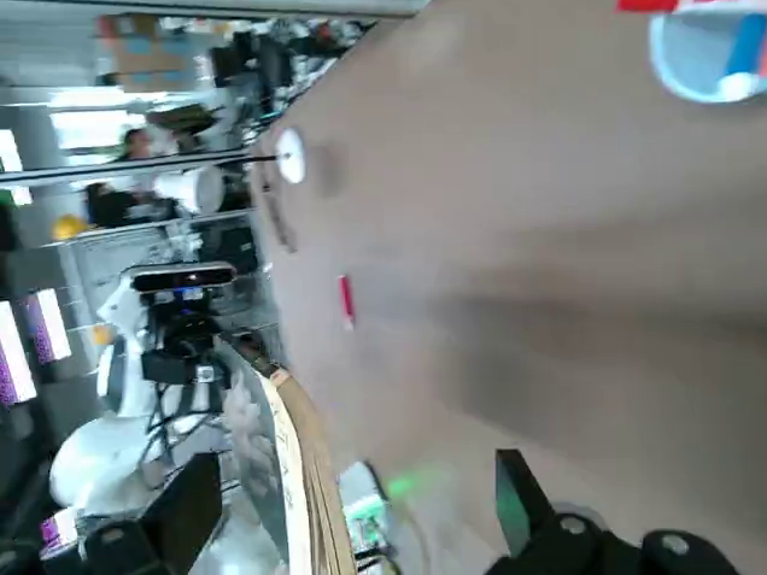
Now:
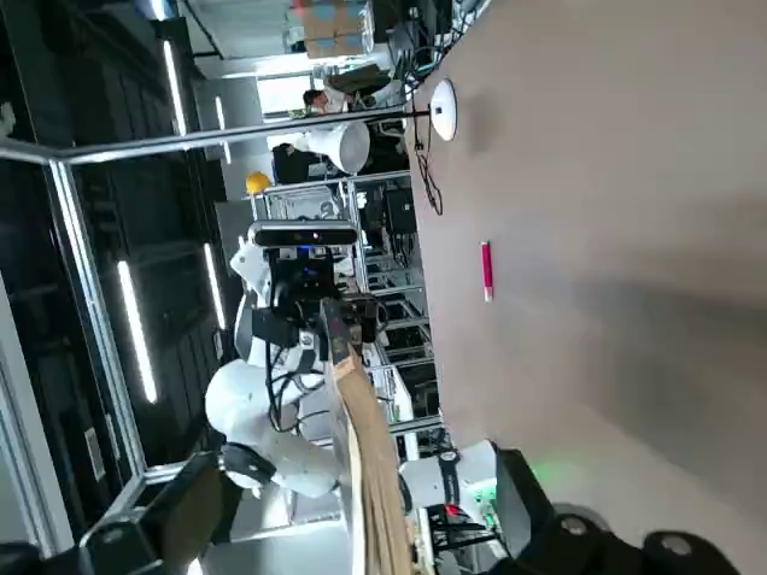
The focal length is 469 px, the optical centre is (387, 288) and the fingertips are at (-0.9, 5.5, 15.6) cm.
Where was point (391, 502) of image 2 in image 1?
[333, 501]
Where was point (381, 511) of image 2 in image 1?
[324, 510]
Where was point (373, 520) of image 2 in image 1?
[317, 518]
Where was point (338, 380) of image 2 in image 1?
[277, 387]
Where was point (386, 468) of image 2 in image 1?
[330, 460]
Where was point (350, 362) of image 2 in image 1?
[281, 373]
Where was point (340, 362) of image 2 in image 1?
[272, 375]
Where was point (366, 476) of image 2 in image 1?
[308, 474]
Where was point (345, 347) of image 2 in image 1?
[268, 365]
